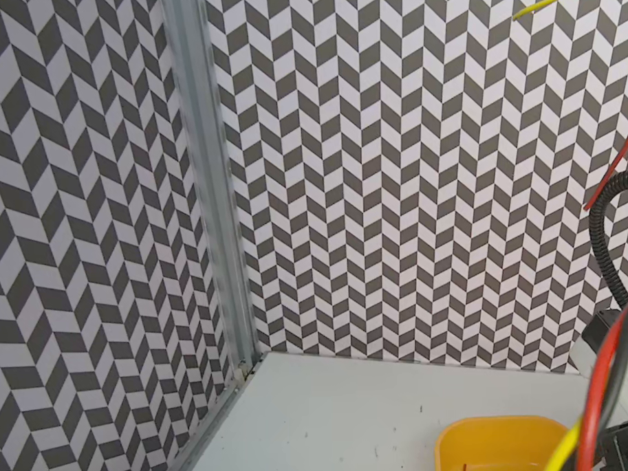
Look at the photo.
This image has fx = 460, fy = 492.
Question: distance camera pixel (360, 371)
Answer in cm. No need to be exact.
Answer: Estimated at 70 centimeters.

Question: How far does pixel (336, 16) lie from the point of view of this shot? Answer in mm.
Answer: Roughly 581 millimeters from the viewpoint.

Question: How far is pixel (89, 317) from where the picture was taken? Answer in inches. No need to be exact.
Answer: 21 inches.

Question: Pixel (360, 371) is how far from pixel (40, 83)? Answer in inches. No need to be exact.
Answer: Straight line: 17 inches.

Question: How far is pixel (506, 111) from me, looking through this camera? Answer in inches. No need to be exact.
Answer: Close to 22 inches.

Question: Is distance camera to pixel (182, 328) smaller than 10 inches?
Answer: No

